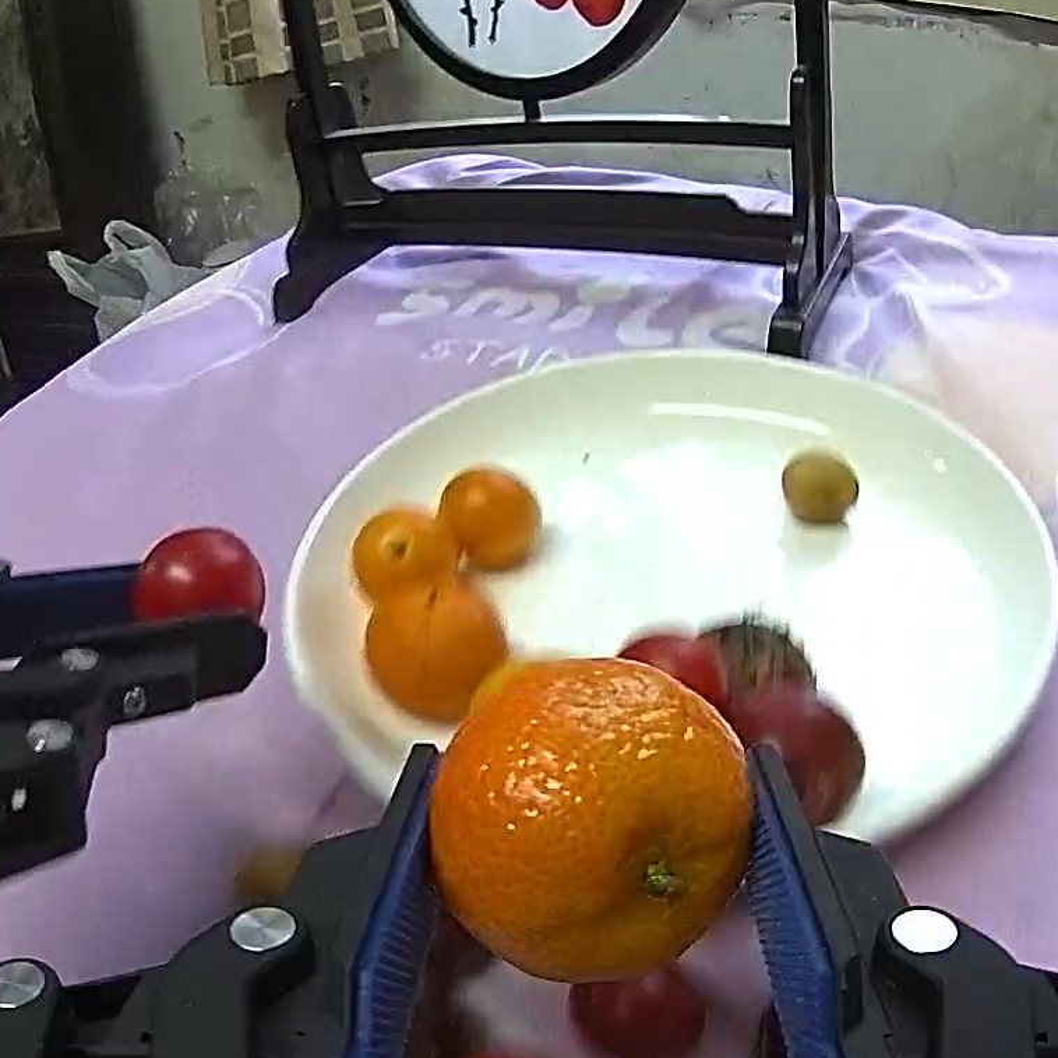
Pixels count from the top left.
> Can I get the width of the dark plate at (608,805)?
This photo doesn't show any dark plate.
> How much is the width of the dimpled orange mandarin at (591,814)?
4.0 centimeters
